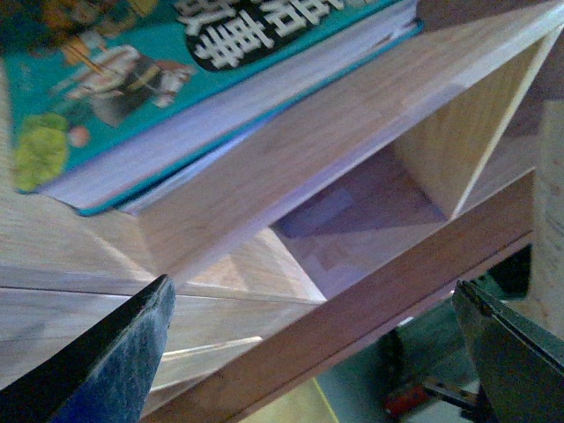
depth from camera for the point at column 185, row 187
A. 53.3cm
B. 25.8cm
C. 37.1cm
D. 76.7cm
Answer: B
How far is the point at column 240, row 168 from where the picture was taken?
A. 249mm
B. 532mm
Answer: A
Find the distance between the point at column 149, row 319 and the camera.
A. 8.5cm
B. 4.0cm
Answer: A
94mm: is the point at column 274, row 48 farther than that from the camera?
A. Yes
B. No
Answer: A
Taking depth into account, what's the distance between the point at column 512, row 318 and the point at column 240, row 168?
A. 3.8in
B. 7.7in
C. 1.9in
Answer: B
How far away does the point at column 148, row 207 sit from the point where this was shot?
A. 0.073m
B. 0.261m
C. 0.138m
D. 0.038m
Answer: B
